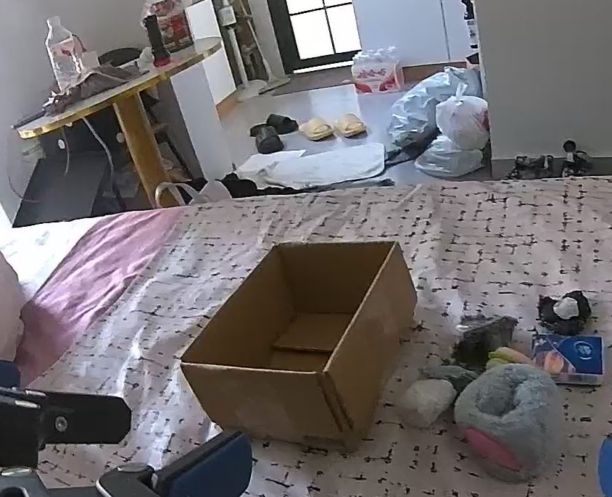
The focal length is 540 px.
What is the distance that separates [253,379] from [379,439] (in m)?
0.12

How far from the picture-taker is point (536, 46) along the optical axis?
57.46 inches

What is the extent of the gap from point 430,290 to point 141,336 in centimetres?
39.7

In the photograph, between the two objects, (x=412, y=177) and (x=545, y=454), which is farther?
(x=412, y=177)

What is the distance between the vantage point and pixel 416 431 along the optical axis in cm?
44.5

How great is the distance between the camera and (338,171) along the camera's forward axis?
6.775 feet

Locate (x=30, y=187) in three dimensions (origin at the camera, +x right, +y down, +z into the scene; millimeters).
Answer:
(-960, -227, 1681)

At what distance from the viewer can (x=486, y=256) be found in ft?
2.14

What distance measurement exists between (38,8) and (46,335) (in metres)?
1.60

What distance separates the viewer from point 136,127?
134.0 cm

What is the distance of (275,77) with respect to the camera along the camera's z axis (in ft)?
11.72

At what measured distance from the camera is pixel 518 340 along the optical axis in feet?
1.70

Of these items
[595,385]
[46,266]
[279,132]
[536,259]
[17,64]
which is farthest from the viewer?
[279,132]

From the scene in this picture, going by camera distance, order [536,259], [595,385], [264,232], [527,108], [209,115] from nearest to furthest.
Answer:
[595,385] < [536,259] < [264,232] < [527,108] < [209,115]

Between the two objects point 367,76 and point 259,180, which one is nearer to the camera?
point 259,180

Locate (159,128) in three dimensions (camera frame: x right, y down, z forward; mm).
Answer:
(-553, -444, 1920)

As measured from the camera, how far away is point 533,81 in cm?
152.6

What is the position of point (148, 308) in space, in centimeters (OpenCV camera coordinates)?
(-23.9, 8.4, 78.6)

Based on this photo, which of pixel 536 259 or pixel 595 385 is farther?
pixel 536 259

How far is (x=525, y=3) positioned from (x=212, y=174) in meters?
1.37

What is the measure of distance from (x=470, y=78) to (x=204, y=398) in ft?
5.37

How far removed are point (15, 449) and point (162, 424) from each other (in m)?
0.44

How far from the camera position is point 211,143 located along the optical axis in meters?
2.23
